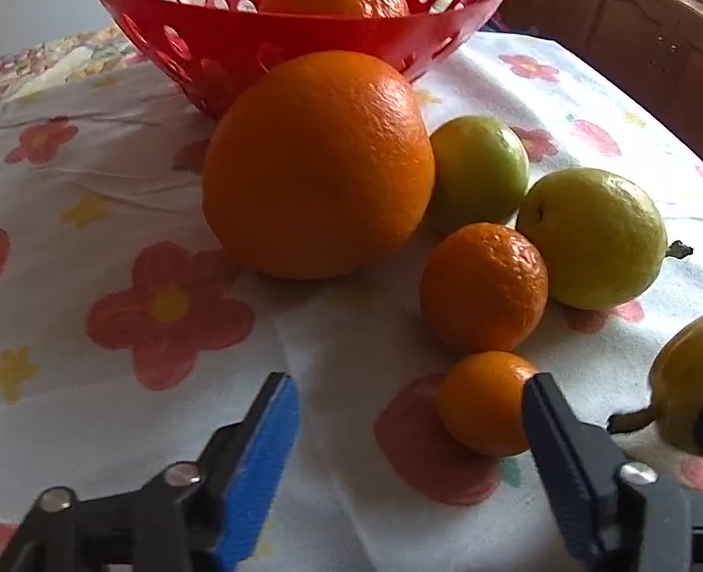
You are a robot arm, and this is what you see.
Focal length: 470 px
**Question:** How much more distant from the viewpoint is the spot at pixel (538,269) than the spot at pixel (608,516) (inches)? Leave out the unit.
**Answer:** 3.0

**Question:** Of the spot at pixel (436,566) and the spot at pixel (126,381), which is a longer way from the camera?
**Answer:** spot at pixel (126,381)

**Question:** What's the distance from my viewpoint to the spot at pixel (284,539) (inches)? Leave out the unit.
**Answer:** 4.8

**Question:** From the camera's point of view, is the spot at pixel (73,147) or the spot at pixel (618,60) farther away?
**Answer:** spot at pixel (618,60)

